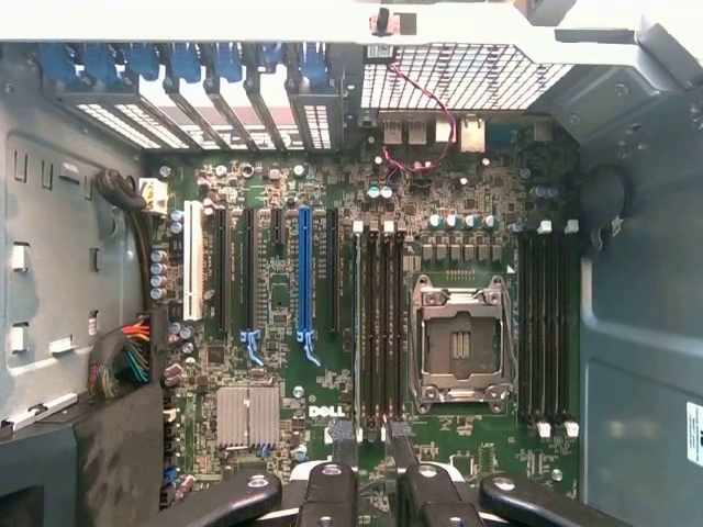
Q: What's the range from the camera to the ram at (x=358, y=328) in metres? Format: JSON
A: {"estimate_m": 0.320}
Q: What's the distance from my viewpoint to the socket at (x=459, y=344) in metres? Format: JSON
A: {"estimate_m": 0.323}
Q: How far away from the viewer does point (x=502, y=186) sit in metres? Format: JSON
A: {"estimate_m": 0.327}
